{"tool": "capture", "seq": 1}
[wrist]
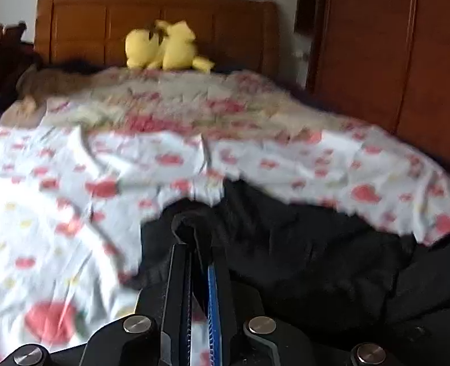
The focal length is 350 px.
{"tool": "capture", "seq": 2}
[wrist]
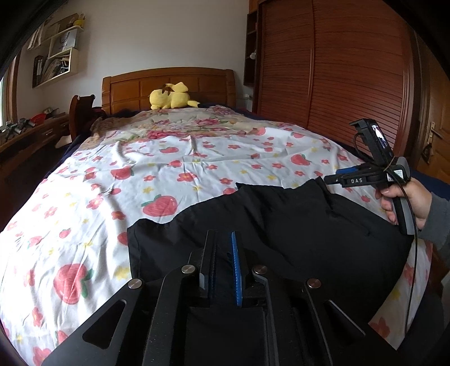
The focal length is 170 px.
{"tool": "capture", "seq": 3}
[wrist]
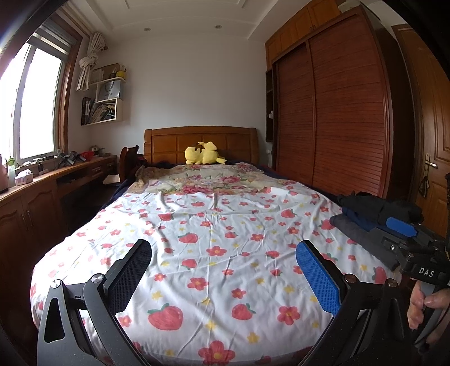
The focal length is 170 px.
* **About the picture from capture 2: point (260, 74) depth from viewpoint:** 1.53m
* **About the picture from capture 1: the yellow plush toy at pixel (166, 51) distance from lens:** 1.71m
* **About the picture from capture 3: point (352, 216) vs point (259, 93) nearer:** point (352, 216)
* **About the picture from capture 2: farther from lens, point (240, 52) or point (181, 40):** point (240, 52)
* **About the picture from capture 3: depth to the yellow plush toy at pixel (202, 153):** 1.94m
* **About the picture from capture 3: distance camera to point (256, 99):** 2.20m
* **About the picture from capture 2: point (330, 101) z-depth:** 0.86m
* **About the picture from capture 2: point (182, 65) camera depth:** 1.46m
